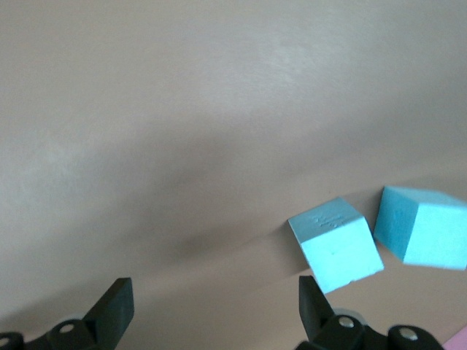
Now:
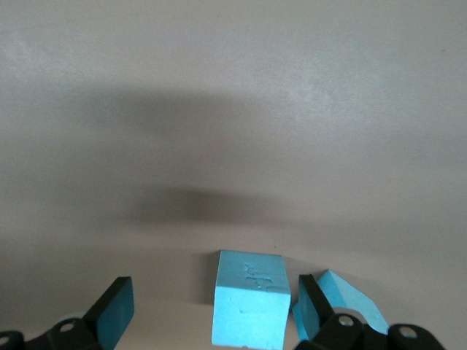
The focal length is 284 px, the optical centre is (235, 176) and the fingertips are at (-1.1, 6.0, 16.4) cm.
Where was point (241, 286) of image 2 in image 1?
[321, 232]
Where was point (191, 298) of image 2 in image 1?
[285, 271]
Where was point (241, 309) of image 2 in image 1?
[332, 251]
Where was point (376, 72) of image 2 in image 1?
[329, 7]
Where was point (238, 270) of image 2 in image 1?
[311, 224]
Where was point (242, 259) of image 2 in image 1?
[309, 215]
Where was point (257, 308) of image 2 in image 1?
[344, 243]
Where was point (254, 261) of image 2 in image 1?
[319, 212]
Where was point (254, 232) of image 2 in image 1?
[306, 189]
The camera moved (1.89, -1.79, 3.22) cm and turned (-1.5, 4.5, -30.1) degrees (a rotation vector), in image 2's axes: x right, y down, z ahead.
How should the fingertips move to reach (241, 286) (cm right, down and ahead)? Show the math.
In image 1: (321, 232)
Lens distortion: small
Corrected for the turn = (321, 232) rotated by (1.5, -4.5, 30.1) degrees = (261, 253)
Disparity in y = 253 - 286 = -33 px
Pixels from centre = 253 - 176 = 77 px
Depth = (focal length * move down - pixels from centre * move ahead) / disparity = (284 * (-1.79) - 77 * 3.22) / (-33) = (-508.36 - 247.94) / (-33) = -756.3 / (-33) = 22.9 cm
Right of the camera = (x - centre x) * depth / focal length = (241 - 235) * 22.9 / 284 = 0.5 cm
Down from the camera = (y - centre y) * depth / focal length = (286 - 176) * 22.9 / 284 = 8.9 cm
Offset = (right, down, depth) - fingertips = (0.5, 8.9, 22.9) - (-1.1, 6.0, 16.4) = (1.6, 2.9, 6.5) cm
Between the fingers? no
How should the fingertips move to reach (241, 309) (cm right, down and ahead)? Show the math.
In image 1: (332, 251)
Lens distortion: small
Corrected for the turn = (332, 251) rotated by (1.5, -4.5, 30.1) degrees = (261, 274)
Disparity in y = 274 - 309 = -35 px
Pixels from centre = 274 - 176 = 98 px
Depth = (focal length * move down - pixels from centre * move ahead) / disparity = (284 * (-1.79) - 98 * 3.22) / (-35) = (-508.36 - 315.56) / (-35) = -823.92 / (-35) = 23.5 cm
Right of the camera ≈ 0.6 cm
Down from the camera ≈ 11.2 cm
Offset = (right, down, depth) - fingertips = (0.6, 11.2, 23.5) - (-1.1, 6.0, 16.4) = (1.7, 5.2, 7.1) cm
Between the fingers? no
